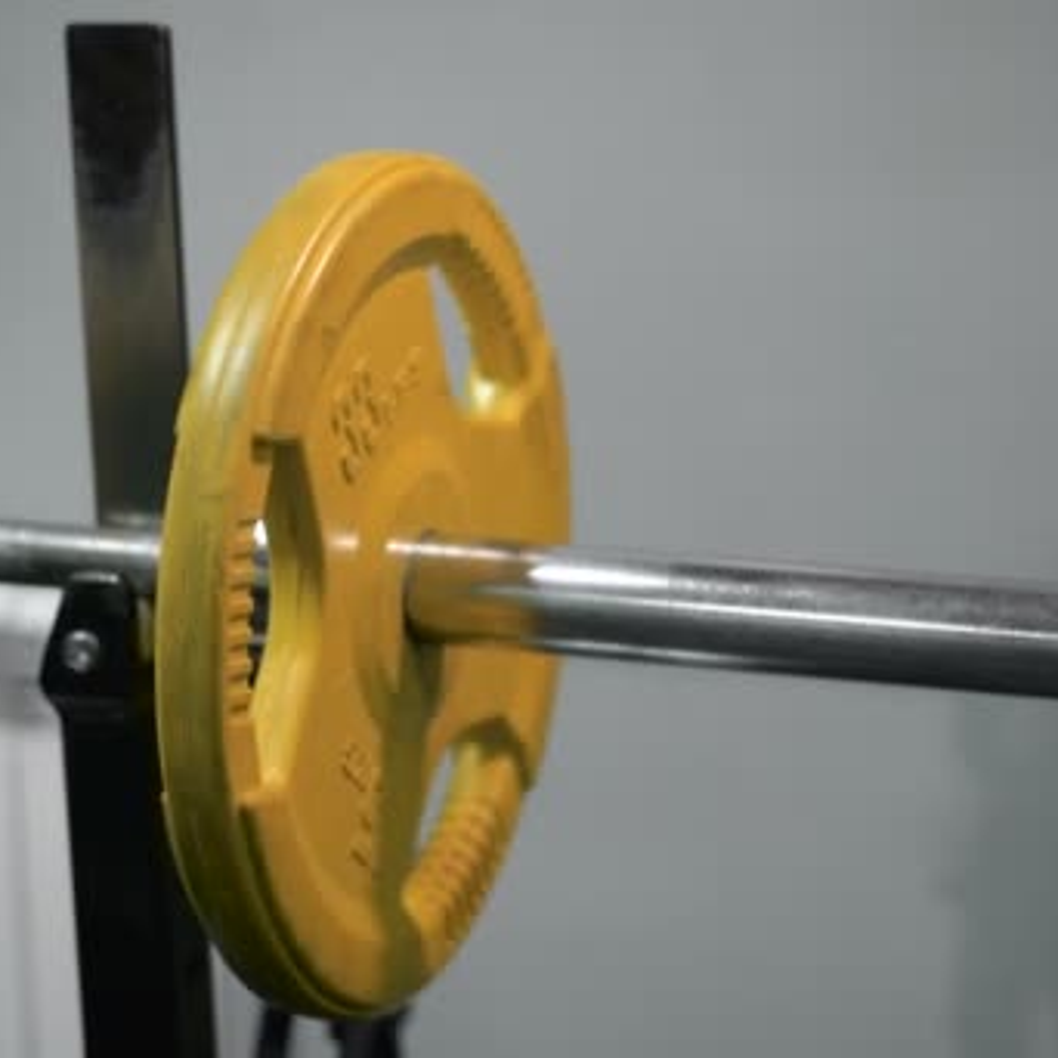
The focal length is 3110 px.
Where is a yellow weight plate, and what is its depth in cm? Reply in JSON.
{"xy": [335, 638], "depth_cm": 131.4}
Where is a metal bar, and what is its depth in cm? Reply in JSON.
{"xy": [815, 623], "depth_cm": 134.9}
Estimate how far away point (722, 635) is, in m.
1.37
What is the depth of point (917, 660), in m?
1.33
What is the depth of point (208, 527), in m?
1.21
